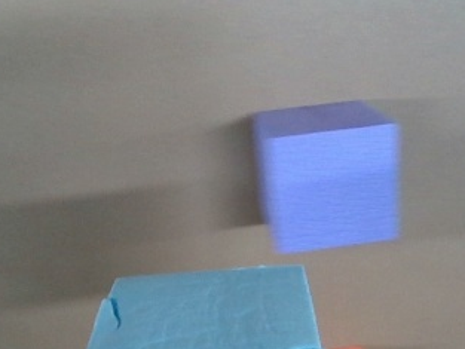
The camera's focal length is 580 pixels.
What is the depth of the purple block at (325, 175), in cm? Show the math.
True span ≈ 6.6 cm
Opposite edges: (260, 183), (399, 168)
Apparent span = √((399 − 260)² + (183 − 168)²) = 140 px
Distance = focal length × true span / apparent span = 580 × 6.6 / 140 = 27.3 cm
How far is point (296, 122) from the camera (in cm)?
28.6
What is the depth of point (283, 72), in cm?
31.3
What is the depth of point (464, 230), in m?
0.357
